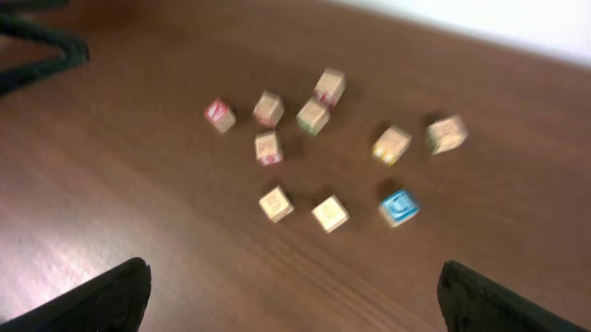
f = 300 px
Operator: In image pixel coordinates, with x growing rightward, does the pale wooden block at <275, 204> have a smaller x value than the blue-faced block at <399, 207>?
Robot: yes
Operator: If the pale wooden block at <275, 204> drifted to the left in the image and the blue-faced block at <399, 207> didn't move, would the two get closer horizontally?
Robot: no
